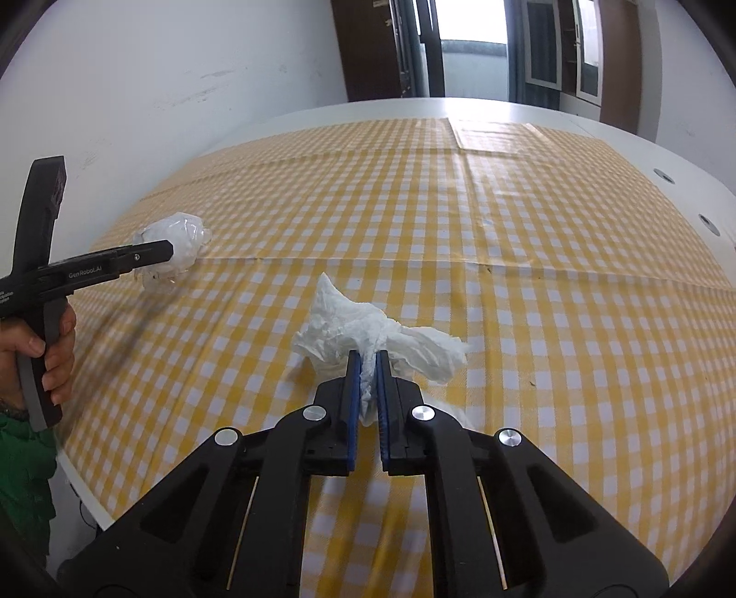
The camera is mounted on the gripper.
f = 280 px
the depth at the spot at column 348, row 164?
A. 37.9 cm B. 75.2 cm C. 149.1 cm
A
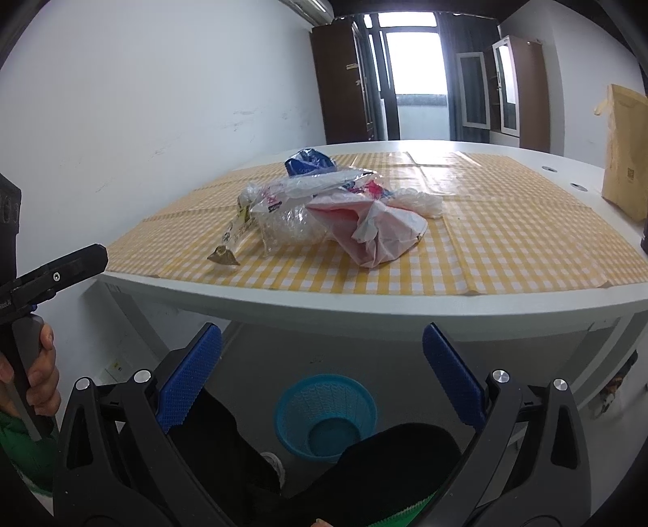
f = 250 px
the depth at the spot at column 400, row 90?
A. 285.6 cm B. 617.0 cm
A
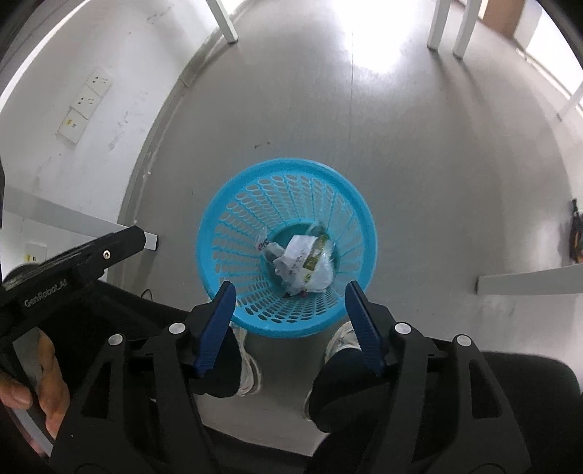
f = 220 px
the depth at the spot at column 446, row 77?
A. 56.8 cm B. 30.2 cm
A
